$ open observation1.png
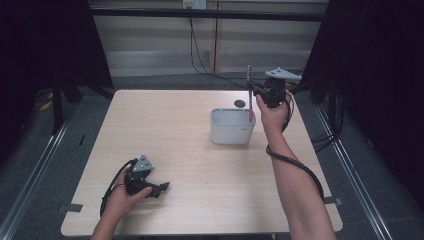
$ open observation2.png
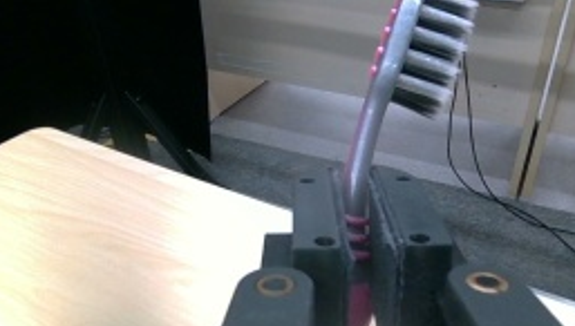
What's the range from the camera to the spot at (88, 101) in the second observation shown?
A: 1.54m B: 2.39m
A: 1.54m
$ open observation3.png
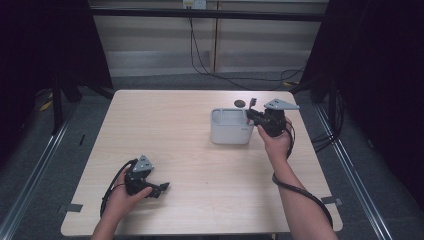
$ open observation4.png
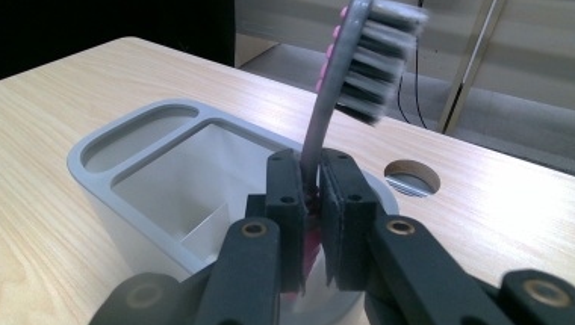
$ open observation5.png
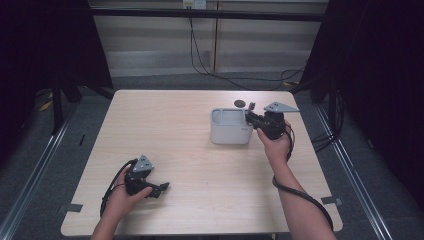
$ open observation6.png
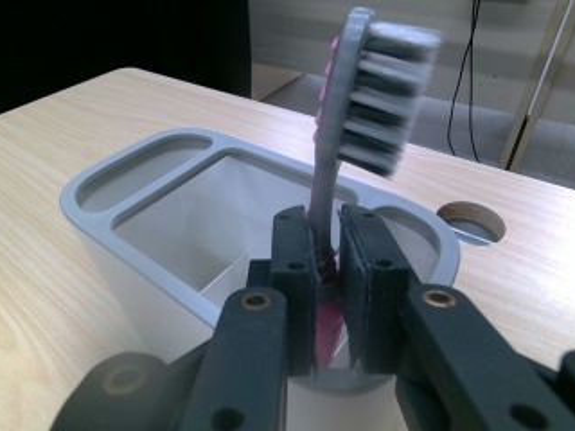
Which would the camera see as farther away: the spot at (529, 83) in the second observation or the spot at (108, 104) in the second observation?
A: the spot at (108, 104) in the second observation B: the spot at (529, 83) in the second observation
A: the spot at (108, 104) in the second observation
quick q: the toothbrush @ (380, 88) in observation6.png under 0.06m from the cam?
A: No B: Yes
A: No
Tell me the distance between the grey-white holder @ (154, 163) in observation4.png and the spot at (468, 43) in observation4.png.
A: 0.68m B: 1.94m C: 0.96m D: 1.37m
D: 1.37m
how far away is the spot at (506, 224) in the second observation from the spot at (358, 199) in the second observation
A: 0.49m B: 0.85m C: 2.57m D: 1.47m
D: 1.47m
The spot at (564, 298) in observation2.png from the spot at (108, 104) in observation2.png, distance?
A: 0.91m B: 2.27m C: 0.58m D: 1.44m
D: 1.44m
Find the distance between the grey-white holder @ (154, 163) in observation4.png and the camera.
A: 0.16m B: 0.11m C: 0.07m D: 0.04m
A: 0.16m
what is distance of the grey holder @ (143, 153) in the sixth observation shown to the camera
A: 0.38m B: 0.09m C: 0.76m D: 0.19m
D: 0.19m
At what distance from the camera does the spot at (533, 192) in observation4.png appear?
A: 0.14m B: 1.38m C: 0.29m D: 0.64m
C: 0.29m
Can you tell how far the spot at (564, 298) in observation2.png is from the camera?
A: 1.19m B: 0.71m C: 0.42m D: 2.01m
A: 1.19m
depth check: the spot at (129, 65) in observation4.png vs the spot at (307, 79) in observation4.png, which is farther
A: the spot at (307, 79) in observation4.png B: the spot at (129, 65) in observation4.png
A: the spot at (307, 79) in observation4.png
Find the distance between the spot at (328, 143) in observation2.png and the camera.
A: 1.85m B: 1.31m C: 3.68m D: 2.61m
A: 1.85m
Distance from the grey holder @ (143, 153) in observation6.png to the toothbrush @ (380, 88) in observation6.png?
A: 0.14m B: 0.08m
A: 0.14m
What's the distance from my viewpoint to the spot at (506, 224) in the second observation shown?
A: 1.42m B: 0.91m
A: 1.42m
